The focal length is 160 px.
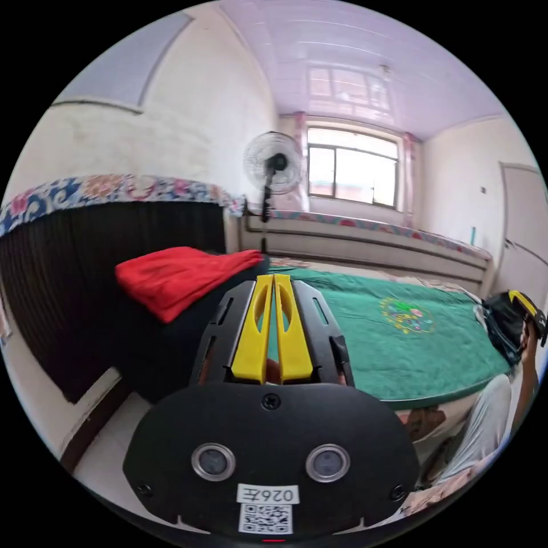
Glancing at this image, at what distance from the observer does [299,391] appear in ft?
0.16
